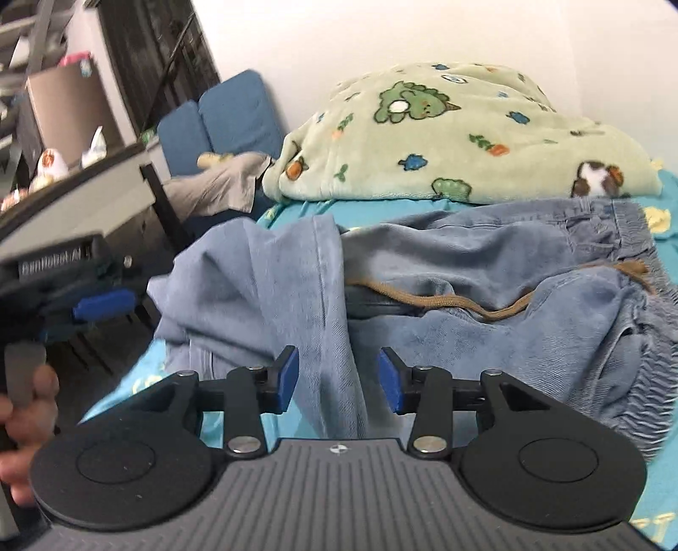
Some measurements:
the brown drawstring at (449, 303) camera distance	26.4 cm.
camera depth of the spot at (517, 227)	32.6 cm.
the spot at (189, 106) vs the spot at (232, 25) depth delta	19.4 cm.
